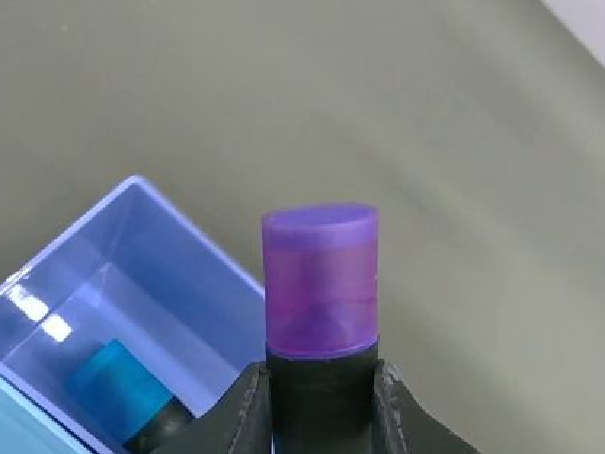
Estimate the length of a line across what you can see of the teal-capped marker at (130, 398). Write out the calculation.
Real size ≈ 2.7 cm
Opposite edges: (101, 427), (153, 376)
Size in the image = √((153 − 101)² + (427 − 376)²) = 73 px
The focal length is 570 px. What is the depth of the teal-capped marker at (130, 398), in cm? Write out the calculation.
Depth = focal length × real size / size in the image = 570 × 2.7 / 73 = 21.1 cm
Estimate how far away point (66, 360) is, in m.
0.226
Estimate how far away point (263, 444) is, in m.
0.110
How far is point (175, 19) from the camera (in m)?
0.292
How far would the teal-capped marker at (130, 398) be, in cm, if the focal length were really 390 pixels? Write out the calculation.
Depth = focal length × real size / size in the image = 390 × 2.7 / 73 = 14.4 cm
